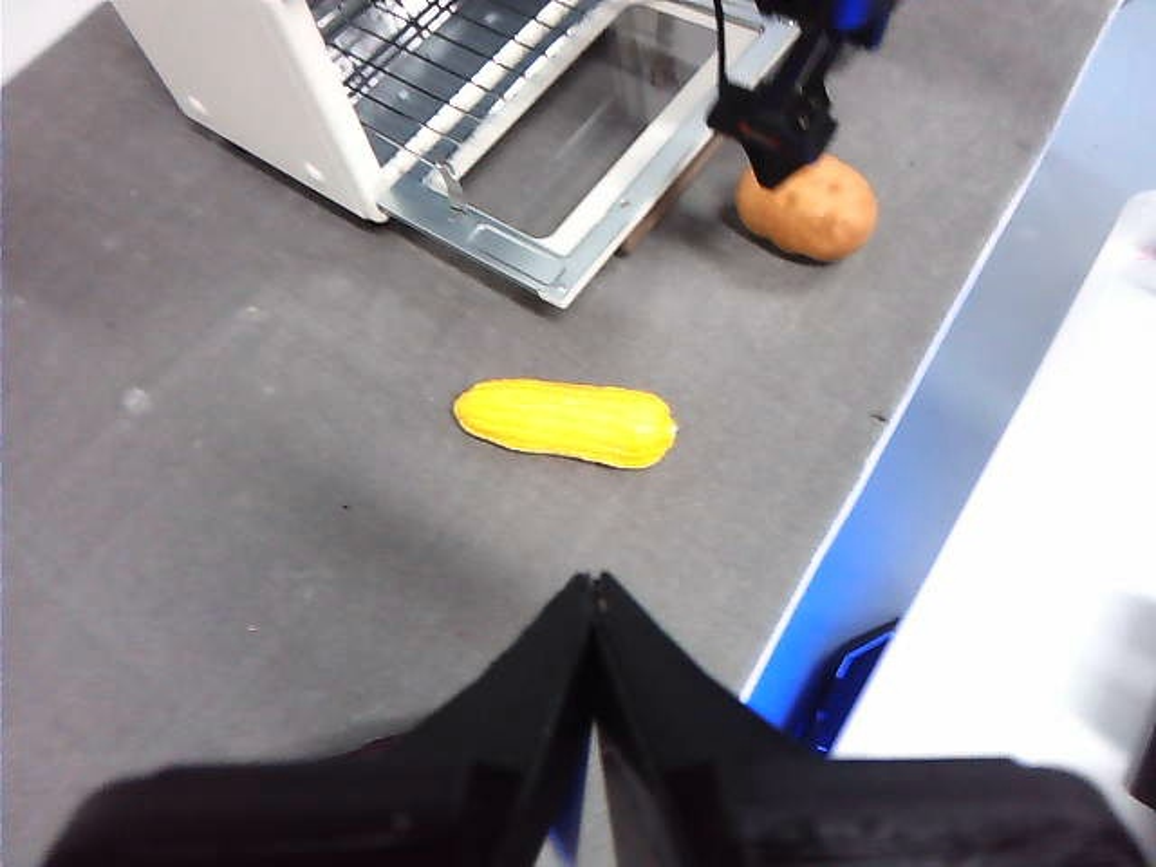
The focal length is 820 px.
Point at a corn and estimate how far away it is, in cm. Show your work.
Pixel: (566, 419)
Edges: (455, 400), (676, 437)
Span in the image = √((676 − 455)² + (437 − 400)²) = 224 px
True span ≈ 13.7 cm
Distance from the camera = focal length × true span / span in the image = 820 × 13.7 / 224 = 50.2 cm
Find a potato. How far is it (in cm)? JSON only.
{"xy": [808, 206], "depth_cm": 51.2}
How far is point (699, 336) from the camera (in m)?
0.531
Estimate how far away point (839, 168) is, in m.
0.516
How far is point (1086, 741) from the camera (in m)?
0.403
